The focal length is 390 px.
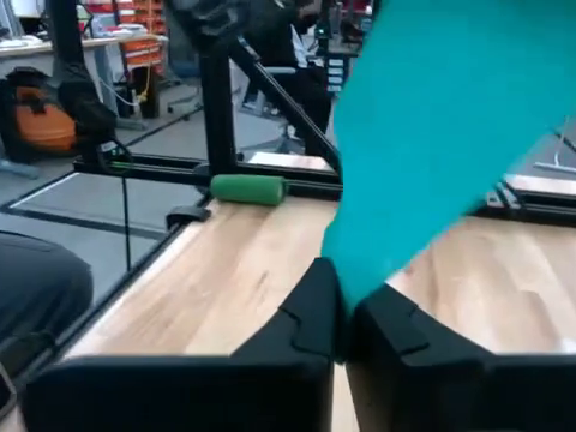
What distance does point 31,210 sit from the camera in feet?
7.43

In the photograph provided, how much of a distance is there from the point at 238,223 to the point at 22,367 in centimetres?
29.1

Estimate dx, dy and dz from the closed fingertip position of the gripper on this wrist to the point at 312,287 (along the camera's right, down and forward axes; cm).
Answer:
(-0.7, -0.2, -2.5)

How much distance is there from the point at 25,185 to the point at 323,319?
3.06m

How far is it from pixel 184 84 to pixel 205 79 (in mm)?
4240

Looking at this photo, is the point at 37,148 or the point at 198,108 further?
the point at 198,108

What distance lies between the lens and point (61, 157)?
9.894 ft

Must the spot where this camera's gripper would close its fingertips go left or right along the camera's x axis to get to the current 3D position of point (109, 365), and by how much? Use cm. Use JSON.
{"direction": "left", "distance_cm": 2.8}

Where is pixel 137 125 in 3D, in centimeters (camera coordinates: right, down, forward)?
(-142.7, -86.0, 366.9)

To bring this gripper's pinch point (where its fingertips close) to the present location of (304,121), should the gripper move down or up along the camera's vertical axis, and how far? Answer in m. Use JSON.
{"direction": "up", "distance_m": 0.154}

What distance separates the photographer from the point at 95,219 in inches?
86.26

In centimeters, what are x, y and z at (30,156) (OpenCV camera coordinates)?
(-196.6, -45.4, 295.3)

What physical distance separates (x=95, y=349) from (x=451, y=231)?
17.17 inches

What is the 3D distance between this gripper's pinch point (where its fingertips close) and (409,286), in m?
0.33

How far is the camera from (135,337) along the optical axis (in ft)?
1.14

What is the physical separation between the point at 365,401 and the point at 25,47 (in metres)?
3.29

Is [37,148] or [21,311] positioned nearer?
[21,311]

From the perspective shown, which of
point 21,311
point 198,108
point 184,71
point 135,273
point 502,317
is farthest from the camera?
point 198,108

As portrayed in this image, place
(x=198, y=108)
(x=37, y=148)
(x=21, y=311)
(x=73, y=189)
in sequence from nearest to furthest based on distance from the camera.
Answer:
(x=21, y=311), (x=73, y=189), (x=37, y=148), (x=198, y=108)

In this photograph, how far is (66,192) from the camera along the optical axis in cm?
249.3

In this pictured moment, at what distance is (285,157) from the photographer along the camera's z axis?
76.0 centimetres

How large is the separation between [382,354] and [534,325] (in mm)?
374

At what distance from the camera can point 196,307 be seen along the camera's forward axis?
385mm

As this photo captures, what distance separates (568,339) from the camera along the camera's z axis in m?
0.34

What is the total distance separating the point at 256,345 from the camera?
2.42 inches

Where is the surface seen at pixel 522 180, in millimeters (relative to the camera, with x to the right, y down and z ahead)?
(407, -62, 660)
